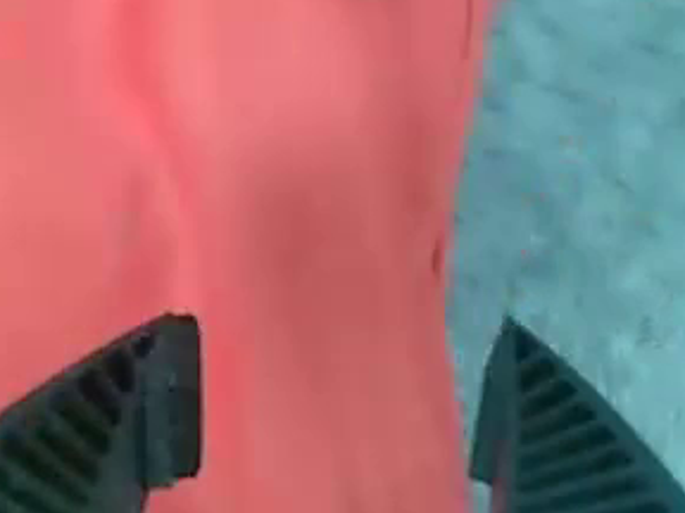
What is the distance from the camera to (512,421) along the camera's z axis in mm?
113

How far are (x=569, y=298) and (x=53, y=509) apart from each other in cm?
13.6

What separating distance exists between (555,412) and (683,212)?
0.114 metres

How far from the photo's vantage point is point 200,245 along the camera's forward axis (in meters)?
0.172

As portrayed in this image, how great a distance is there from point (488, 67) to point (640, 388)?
7.5 cm

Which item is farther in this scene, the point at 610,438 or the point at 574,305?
the point at 574,305

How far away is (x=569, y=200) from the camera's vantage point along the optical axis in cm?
20.8

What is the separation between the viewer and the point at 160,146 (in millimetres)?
168

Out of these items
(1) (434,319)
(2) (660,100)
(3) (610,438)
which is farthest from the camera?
(2) (660,100)

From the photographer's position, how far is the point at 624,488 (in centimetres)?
10.3

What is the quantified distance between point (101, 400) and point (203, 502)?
74mm

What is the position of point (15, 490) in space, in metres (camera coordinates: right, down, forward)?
(-0.030, 0.022, 0.099)

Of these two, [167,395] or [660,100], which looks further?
[660,100]

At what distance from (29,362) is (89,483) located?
3.21 inches

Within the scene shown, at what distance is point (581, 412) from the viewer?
0.114m

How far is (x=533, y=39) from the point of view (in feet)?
0.646

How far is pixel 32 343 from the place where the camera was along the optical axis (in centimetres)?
17.7

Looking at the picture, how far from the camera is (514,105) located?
0.654 feet

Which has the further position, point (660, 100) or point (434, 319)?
point (660, 100)

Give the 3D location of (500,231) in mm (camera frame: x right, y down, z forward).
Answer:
(30, -5, 205)

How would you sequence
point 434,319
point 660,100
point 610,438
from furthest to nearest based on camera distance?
point 660,100 > point 434,319 > point 610,438

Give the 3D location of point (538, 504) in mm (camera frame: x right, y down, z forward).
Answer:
(18, 22, 101)
